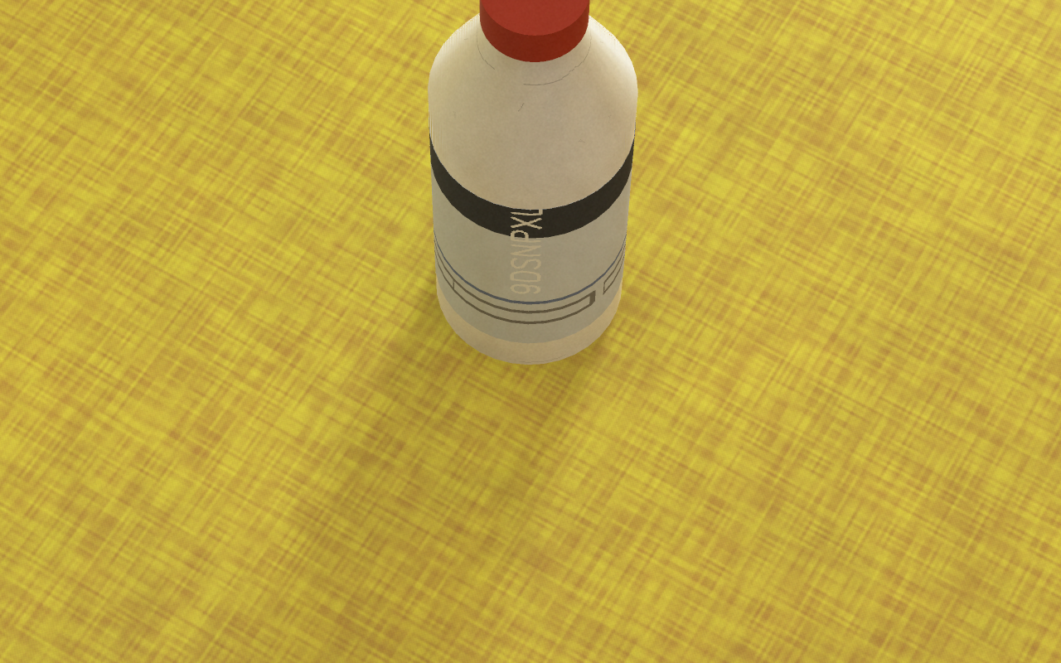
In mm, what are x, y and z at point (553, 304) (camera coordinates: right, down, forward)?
(7, -8, 832)

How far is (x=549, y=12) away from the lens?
2.396ft

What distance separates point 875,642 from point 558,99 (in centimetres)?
20.0

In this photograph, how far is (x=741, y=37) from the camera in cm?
92.5

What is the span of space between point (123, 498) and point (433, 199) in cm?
13.6

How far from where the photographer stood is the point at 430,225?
889mm

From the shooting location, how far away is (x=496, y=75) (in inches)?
29.47

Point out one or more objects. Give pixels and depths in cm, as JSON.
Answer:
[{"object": "bottle", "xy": [530, 177], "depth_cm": 76.4}]

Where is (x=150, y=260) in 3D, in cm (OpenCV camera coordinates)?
(-12.4, -2.3, 88.2)

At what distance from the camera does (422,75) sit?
3.006 feet

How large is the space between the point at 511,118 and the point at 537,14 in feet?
0.118

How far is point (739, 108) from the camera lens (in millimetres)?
911

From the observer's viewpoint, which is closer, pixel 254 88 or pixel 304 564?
pixel 304 564

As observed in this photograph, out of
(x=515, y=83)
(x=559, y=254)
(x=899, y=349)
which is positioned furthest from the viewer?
(x=899, y=349)

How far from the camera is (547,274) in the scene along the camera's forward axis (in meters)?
0.814

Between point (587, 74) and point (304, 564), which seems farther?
point (304, 564)

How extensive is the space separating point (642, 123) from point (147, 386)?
7.38 inches

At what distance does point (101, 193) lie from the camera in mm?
894
